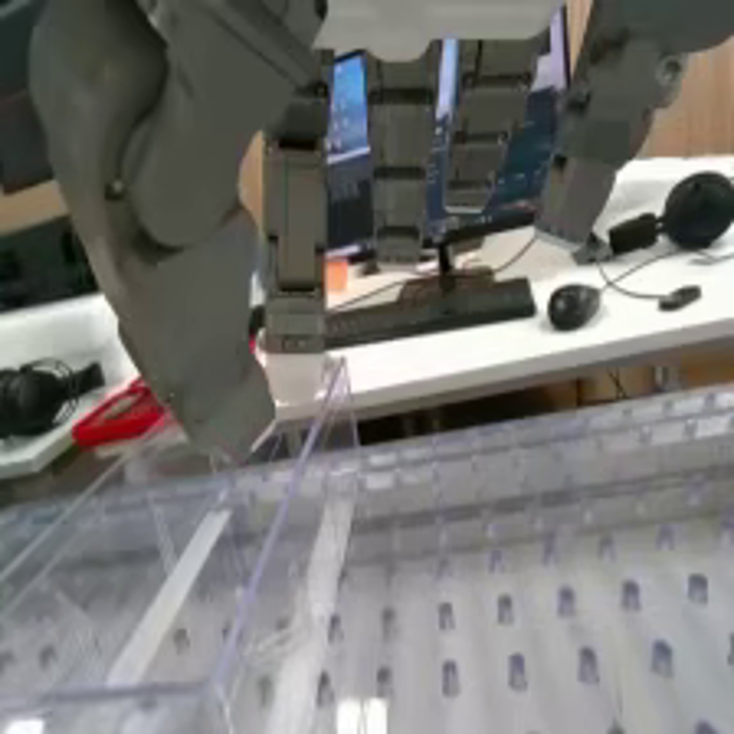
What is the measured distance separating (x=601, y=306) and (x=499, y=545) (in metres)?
0.550

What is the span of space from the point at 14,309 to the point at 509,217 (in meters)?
1.164

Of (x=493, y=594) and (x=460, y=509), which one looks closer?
(x=493, y=594)

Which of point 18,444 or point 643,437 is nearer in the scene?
point 643,437

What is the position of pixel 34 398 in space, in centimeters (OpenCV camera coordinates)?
(-55.3, 4.0, 73.0)

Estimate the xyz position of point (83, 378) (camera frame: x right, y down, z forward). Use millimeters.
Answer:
(-551, 19, 851)

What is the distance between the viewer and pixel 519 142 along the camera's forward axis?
849 millimetres

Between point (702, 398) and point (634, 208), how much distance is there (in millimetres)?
766

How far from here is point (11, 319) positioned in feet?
3.042

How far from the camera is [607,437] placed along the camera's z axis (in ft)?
0.881

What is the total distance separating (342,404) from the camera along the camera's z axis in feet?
0.854

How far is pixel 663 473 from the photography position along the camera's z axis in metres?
0.232

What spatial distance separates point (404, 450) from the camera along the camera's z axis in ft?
1.015

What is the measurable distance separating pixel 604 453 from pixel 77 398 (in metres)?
0.907

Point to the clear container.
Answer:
(280, 542)

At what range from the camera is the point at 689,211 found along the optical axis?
0.792 metres

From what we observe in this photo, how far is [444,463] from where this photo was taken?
0.284 meters

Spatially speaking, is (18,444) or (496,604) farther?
(18,444)
